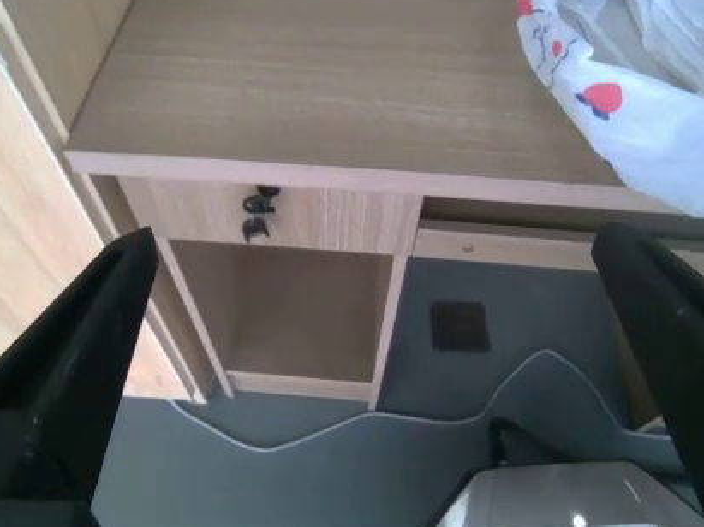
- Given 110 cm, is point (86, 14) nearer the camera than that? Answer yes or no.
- Yes.
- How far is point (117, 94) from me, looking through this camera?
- 52.3 cm.
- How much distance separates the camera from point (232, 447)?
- 106.2 cm.
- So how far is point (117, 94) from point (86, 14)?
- 7.6 cm.
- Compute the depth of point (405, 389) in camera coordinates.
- 113.7 cm.
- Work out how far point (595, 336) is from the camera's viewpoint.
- 121.7 cm.
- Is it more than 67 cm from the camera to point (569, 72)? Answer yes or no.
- No.
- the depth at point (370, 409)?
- 110.2 cm.
